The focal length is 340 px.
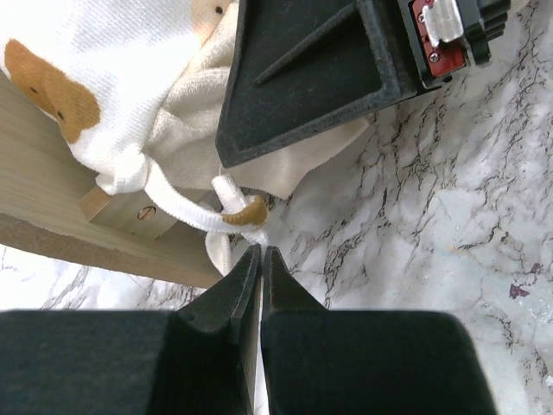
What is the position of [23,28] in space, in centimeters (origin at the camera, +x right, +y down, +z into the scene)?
(-8.7, -6.3, 11.5)

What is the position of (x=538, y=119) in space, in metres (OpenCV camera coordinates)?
(0.165, -0.059, 0.213)

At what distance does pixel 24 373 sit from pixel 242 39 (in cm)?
10.6

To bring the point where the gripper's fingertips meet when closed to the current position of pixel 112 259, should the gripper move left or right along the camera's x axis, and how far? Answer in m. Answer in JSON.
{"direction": "left", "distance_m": 0.071}

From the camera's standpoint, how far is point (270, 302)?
8.6 centimetres

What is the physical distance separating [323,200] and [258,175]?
0.310ft

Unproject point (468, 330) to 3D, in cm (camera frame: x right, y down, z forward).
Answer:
(10.9, 6.8, 19.2)

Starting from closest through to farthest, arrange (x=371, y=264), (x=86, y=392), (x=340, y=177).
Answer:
(x=86, y=392) → (x=371, y=264) → (x=340, y=177)

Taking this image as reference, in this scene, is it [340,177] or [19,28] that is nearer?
[19,28]

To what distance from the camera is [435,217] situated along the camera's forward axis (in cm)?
21.7

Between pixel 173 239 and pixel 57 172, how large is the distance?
0.257 ft

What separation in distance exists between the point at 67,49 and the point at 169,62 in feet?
0.111

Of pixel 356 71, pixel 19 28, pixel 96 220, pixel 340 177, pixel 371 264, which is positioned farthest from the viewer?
pixel 340 177

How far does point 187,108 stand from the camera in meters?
0.131

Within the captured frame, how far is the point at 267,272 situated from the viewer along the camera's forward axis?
0.111 metres

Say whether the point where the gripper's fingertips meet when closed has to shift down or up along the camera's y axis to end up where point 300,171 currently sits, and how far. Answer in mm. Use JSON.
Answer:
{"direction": "up", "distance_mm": 40}

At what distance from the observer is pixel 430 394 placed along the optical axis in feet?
0.094

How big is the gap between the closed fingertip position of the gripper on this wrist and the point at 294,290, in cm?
5.6

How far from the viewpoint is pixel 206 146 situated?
0.487ft

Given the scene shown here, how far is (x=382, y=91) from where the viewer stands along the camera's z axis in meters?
0.079

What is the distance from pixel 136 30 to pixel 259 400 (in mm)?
123

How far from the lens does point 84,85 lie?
11.9 centimetres

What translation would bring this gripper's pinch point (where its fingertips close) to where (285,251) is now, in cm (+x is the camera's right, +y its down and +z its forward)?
(1.1, 1.0, 9.7)

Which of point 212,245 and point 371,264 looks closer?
point 212,245

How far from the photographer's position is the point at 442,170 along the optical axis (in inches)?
8.85

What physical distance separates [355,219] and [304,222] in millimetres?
37

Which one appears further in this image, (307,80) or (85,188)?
(85,188)
